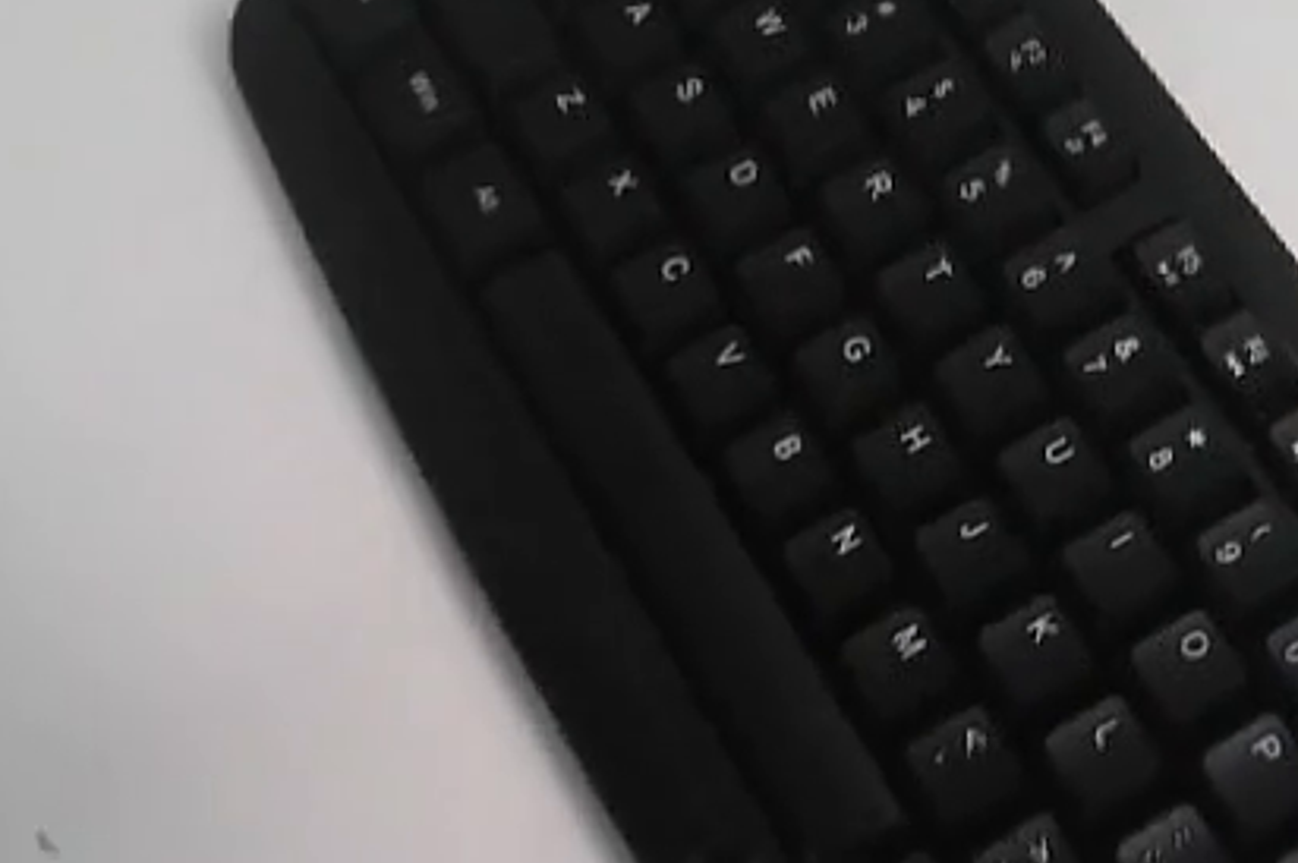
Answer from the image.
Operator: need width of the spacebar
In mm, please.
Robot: 17 millimetres
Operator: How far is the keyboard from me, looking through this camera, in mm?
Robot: 250 millimetres
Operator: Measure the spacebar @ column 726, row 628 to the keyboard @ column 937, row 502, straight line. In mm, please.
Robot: 40 millimetres
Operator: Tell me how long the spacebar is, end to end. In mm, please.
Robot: 114 millimetres
